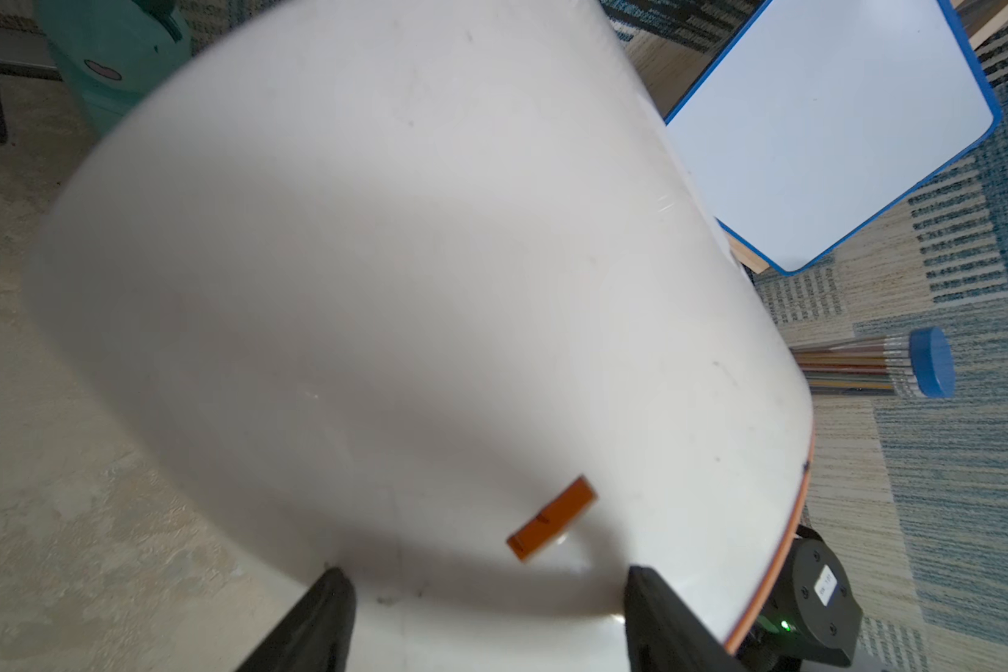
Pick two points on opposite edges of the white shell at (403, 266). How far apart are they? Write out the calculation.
Actual size ≈ 16.9 cm
Edges: (212, 47), (734, 647)
Size in pixels = √((734 - 212)² + (647 - 47)²) = 795 px
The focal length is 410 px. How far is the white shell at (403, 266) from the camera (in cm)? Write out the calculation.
Distance = focal length · actual size / size in pixels = 410 · 16.9 / 795 = 8.7 cm
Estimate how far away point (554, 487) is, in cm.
9.0
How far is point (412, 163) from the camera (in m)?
0.081
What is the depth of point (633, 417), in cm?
9.6
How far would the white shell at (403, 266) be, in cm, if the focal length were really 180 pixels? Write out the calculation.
Distance = focal length · actual size / size in pixels = 180 · 16.9 / 795 = 3.8 cm
